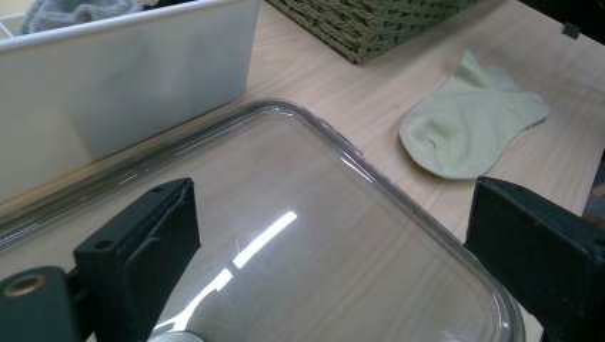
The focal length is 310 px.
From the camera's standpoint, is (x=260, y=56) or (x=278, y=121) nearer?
(x=278, y=121)

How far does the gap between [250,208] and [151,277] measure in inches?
3.90

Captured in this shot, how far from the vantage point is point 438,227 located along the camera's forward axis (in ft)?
0.598

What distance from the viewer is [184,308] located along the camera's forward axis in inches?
5.24

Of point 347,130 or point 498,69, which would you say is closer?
point 347,130

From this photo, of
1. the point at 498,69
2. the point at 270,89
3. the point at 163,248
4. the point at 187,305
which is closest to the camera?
the point at 163,248

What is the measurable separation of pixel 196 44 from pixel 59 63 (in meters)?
0.058

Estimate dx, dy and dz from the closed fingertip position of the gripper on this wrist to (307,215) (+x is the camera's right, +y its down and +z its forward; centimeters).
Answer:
(-0.7, 1.7, 5.9)

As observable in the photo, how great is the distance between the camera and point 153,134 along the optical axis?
17.8cm

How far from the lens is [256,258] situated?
152 millimetres

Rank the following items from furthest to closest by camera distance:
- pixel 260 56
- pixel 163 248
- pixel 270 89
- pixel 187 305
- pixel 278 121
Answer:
pixel 260 56 → pixel 270 89 → pixel 278 121 → pixel 187 305 → pixel 163 248

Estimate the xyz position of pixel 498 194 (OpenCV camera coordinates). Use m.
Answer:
(0.051, 0.006, 0.080)

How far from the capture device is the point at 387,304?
0.152 meters

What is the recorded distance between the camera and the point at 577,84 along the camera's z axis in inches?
13.36

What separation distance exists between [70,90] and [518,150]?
0.974ft

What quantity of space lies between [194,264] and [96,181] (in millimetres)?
68

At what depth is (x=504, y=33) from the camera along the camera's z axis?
0.381 meters

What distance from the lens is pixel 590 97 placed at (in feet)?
1.074

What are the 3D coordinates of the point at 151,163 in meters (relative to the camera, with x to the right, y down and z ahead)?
(-0.083, -0.004, 0.170)

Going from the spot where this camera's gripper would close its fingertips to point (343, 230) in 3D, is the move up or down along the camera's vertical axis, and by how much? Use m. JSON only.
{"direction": "down", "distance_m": 0.025}

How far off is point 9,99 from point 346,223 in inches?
6.09

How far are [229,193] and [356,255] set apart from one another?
7.6cm

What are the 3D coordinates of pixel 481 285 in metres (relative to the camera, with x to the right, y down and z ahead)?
(0.096, 0.062, 0.166)

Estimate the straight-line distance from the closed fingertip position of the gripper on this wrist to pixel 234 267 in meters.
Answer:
0.067

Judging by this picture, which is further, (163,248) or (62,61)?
(62,61)

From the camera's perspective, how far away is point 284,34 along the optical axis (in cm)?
27.7

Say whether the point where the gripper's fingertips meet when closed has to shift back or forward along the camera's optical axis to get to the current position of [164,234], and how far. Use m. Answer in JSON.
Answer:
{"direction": "back", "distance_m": 0.040}
